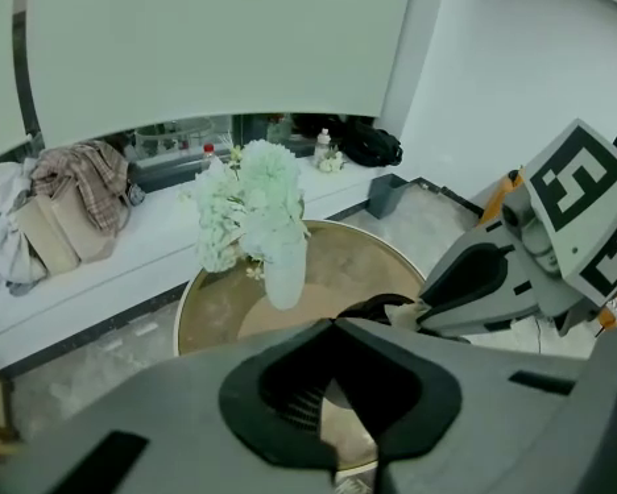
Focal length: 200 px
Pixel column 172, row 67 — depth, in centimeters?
42.4 cm
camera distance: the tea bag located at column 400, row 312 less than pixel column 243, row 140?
Yes
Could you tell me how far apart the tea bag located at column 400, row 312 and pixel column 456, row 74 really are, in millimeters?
2260 mm
